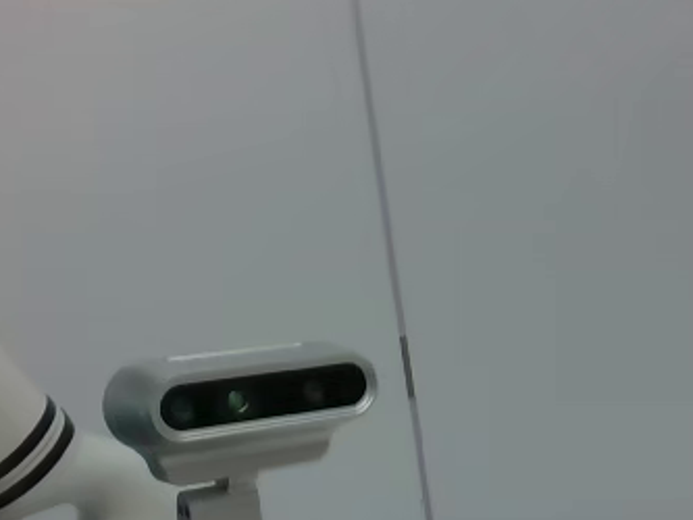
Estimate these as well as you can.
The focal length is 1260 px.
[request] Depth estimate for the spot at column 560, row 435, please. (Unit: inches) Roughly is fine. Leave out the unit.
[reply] 34
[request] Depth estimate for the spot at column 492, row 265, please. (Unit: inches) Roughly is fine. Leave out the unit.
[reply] 34
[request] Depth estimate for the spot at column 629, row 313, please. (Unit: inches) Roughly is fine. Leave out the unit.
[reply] 35
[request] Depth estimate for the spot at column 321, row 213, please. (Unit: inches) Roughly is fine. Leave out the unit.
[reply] 34
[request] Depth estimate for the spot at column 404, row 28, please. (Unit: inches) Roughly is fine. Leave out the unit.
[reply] 34
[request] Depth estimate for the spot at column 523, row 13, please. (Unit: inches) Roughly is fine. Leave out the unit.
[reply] 34
